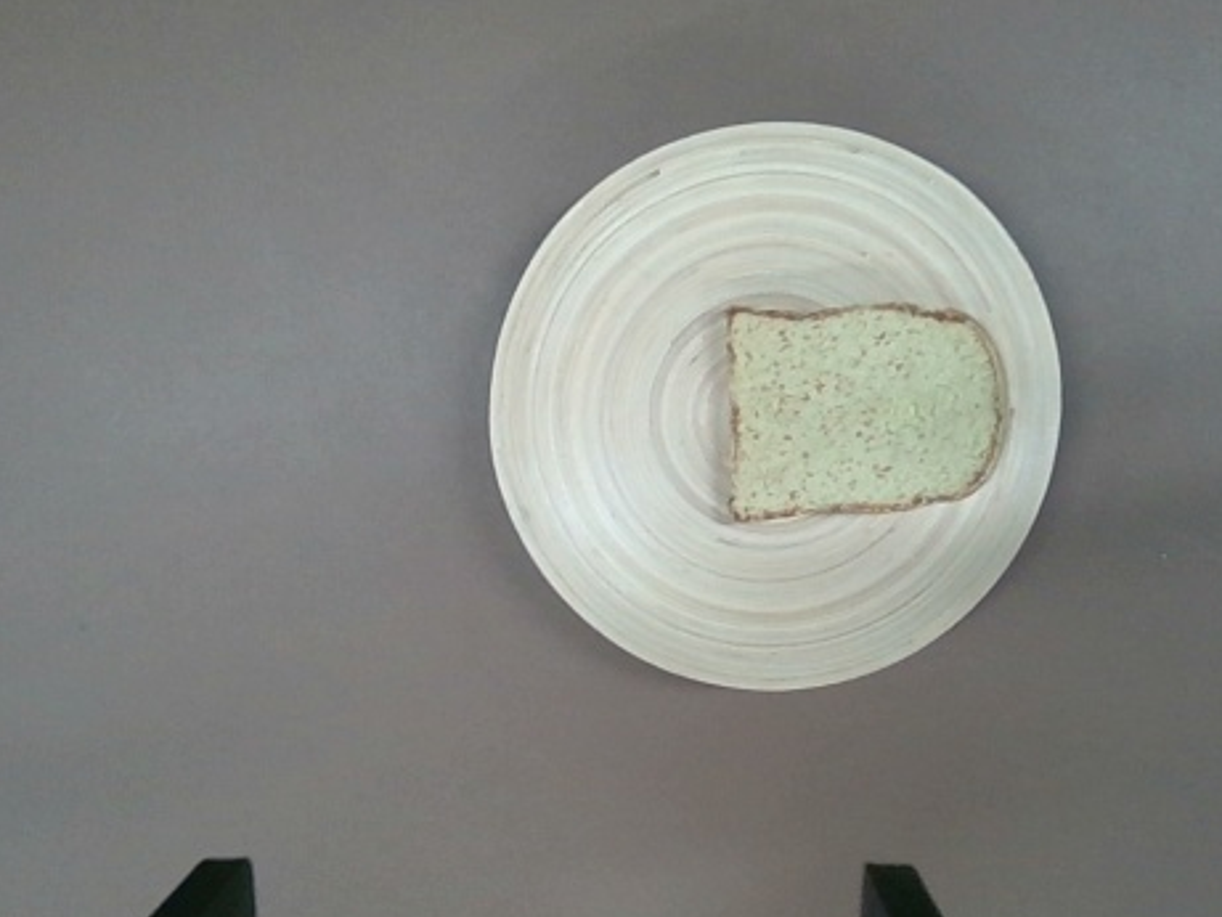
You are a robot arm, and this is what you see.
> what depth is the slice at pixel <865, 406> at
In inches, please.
21.6
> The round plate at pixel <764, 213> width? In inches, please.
11.9
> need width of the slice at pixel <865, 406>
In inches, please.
5.6
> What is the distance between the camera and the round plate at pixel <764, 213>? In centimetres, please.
54.6
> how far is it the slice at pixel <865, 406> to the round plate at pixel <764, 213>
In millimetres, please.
116
